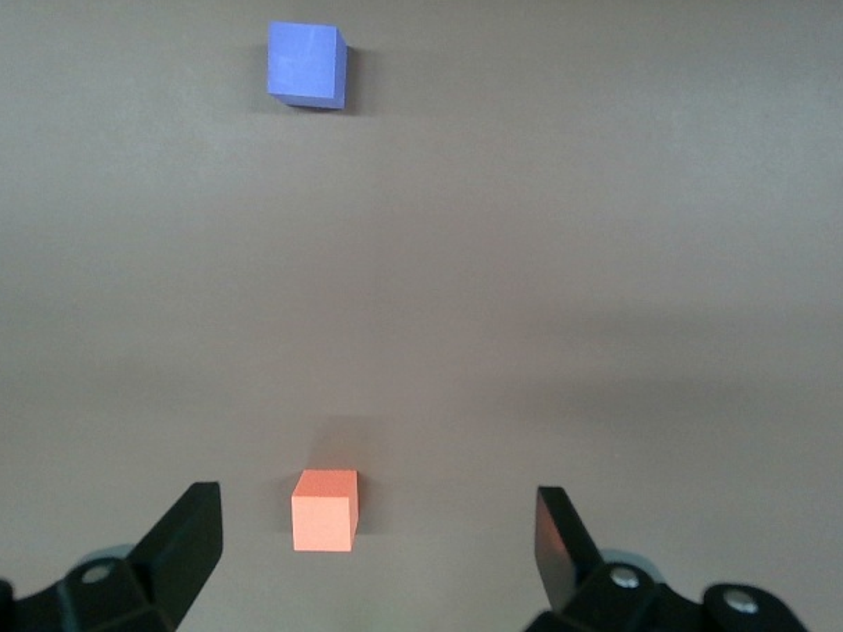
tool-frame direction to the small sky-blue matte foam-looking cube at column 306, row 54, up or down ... up
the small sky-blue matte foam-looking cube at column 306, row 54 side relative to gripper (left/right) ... left
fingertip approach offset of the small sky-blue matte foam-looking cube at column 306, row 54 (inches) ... 13.2
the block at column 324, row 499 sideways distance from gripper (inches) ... 3.3 to the left
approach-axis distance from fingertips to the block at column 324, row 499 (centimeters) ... 37.1
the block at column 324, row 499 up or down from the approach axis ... down
